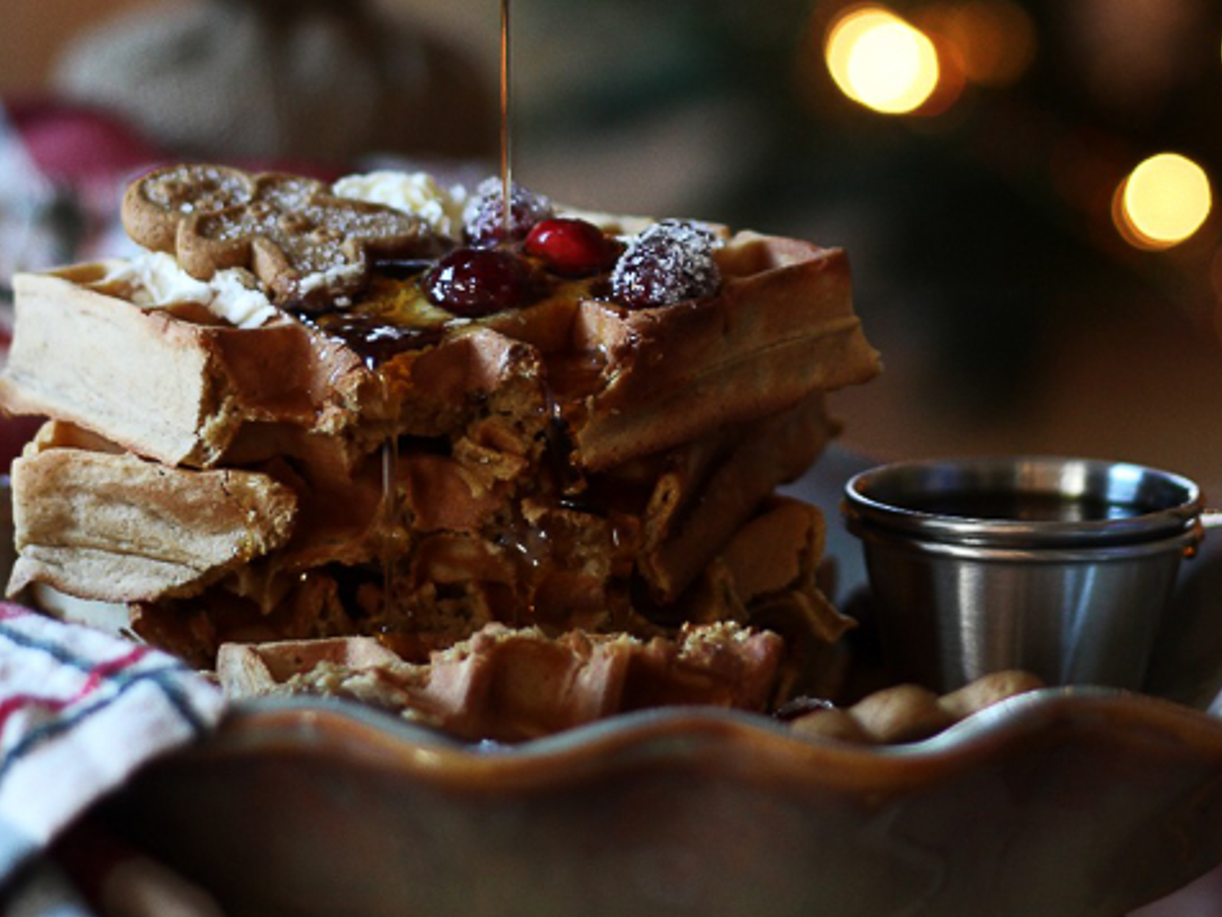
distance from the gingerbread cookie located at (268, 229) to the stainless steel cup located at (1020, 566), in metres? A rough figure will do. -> Roughly 0.14 m.
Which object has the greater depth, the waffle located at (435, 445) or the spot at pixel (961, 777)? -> The waffle located at (435, 445) is deeper.
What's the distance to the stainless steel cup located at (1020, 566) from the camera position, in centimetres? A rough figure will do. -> 57 cm or so.
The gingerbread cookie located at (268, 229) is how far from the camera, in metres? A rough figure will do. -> About 0.60 m from the camera.
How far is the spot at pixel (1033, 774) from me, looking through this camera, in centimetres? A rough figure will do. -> 48 cm, roughly.
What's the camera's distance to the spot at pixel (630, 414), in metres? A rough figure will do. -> That's 0.56 m.
